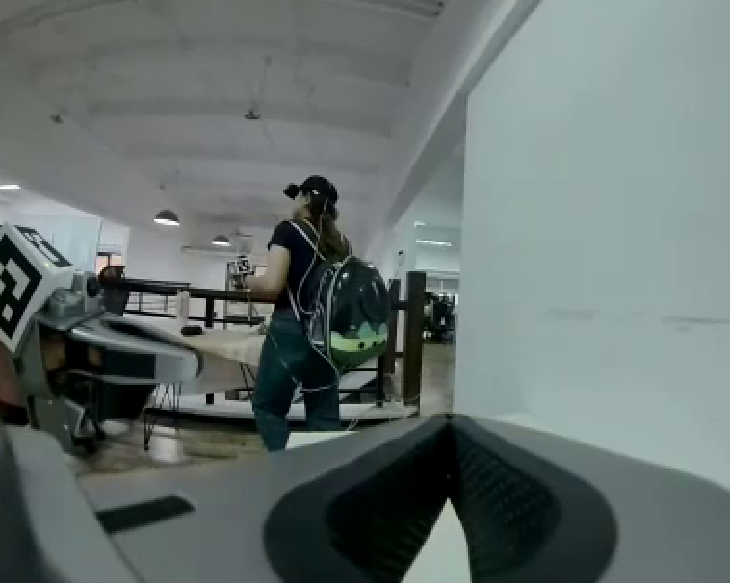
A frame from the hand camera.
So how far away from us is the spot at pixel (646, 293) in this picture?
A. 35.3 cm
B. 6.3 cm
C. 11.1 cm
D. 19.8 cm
A. 35.3 cm

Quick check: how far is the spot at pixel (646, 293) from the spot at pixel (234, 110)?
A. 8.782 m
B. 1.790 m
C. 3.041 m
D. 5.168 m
D. 5.168 m

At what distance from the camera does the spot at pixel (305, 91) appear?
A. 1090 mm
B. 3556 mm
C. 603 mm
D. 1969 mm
B. 3556 mm

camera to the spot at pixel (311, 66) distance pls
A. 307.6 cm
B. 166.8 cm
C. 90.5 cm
A. 307.6 cm

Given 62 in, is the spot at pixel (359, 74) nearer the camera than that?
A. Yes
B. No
B. No

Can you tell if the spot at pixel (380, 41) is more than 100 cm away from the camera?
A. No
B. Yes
B. Yes

